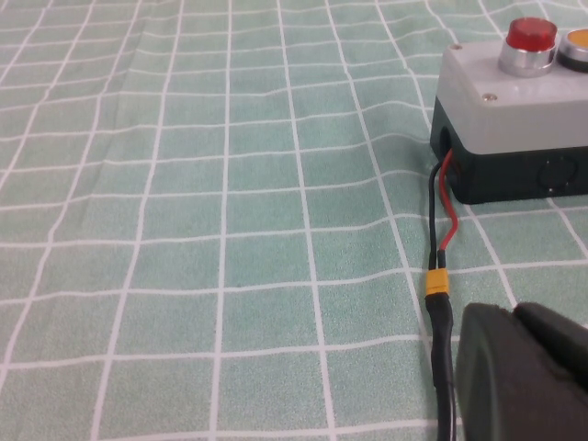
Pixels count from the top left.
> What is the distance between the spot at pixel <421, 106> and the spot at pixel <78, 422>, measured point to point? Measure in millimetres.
From the spot at pixel <421, 106> to the spot at pixel <78, 422> it is 304 mm.
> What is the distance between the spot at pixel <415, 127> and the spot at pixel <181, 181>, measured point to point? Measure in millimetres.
From the spot at pixel <415, 127> to the spot at pixel <181, 181> it is 166 mm.
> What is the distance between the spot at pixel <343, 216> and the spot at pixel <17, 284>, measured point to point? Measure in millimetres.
From the spot at pixel <343, 216> to the spot at pixel <17, 284> it is 189 mm.
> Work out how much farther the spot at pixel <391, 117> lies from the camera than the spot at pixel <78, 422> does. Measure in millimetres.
The spot at pixel <391, 117> is farther from the camera than the spot at pixel <78, 422> by 156 mm.
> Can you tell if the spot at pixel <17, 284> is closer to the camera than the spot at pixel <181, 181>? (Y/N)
Y
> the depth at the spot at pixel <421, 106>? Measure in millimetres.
Relative to the camera, the spot at pixel <421, 106> sits at a depth of 412 mm.
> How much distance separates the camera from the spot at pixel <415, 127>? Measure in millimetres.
The camera's distance to the spot at pixel <415, 127> comes out to 392 mm.
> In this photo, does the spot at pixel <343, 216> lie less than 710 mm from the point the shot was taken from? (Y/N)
Y
